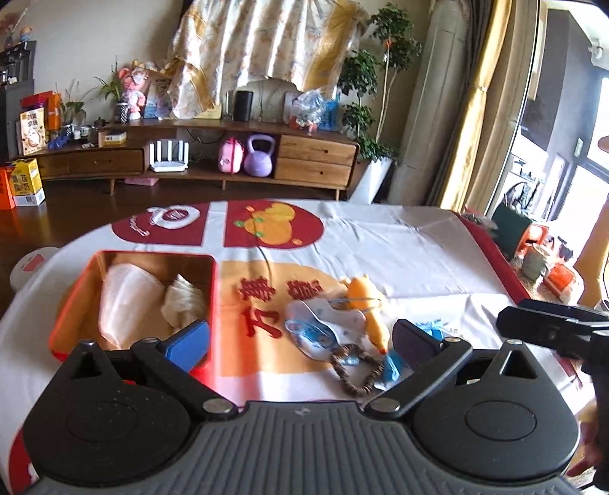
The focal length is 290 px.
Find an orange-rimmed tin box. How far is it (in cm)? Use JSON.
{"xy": [77, 322], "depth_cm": 26.0}
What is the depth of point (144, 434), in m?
0.044
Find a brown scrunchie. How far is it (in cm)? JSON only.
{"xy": [349, 349], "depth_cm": 33.8}
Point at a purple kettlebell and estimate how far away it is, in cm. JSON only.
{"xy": [259, 165], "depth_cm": 169.3}
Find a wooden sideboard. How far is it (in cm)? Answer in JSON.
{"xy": [320, 158], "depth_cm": 173.9}
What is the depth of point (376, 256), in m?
0.567
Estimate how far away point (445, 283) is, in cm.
53.2
